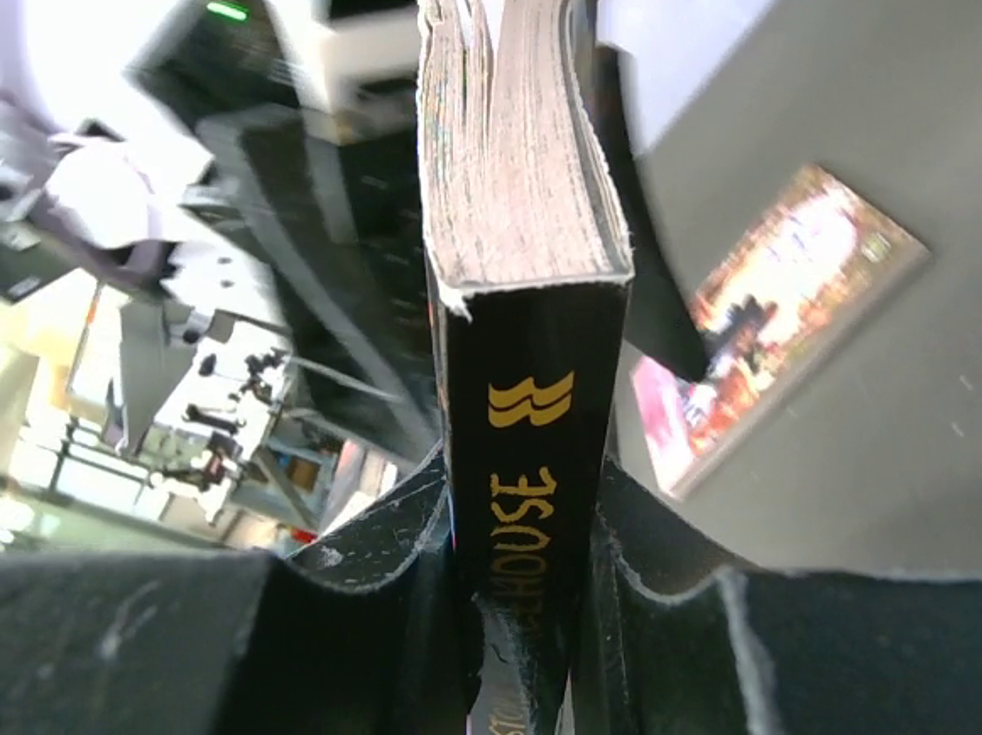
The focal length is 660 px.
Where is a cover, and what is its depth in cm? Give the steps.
Location: (823, 252)
Edge pixels: (646, 430), (869, 207)
Size in pixels = √((869 - 646)² + (430 - 207)²) = 315 px
Real size ≈ 19.5 cm
Depth = focal length × real size / size in pixels = 660 × 19.5 / 315 = 40.9 cm
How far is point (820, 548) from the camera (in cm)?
30.5
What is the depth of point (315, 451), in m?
3.821
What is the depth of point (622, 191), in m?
0.232
